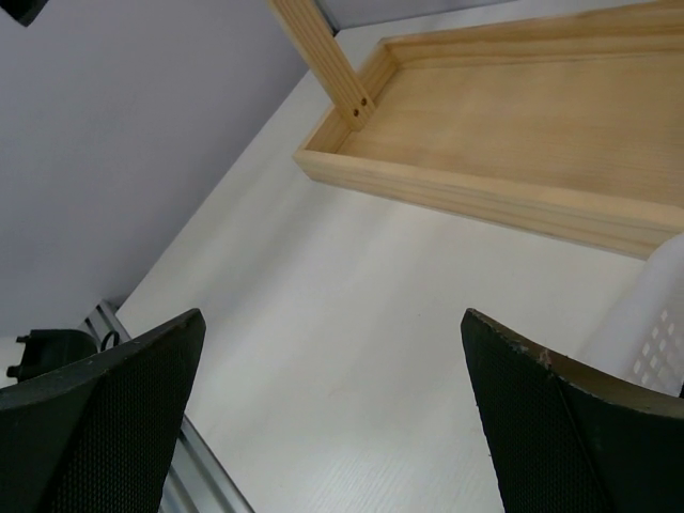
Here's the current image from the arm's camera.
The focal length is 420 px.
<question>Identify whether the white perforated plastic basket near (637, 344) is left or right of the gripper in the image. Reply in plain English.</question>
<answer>Relative to the gripper, the white perforated plastic basket near (637, 344) is on the right.</answer>
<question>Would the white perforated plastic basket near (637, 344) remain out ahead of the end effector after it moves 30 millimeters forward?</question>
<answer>no</answer>
